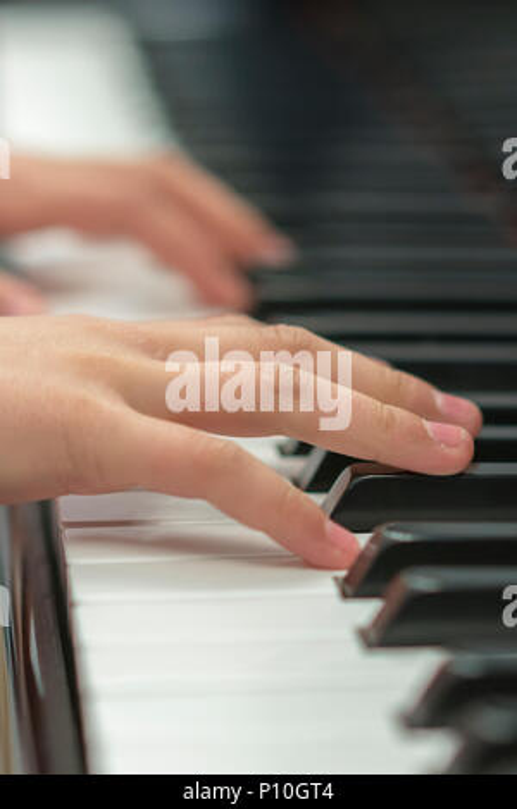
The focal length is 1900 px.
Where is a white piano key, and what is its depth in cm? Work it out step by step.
Pixel: (257, 734)
Edge pixels: (99, 727), (447, 747)
Span in the image = √((447 − 99)² + (747 − 727)²) = 349 px
True span ≈ 5.0 cm
Distance from the camera = focal length × true span / span in the image = 1900 × 5.0 / 349 = 27.2 cm
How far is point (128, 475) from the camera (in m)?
0.330
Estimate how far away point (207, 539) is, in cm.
33.6
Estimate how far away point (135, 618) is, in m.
0.304
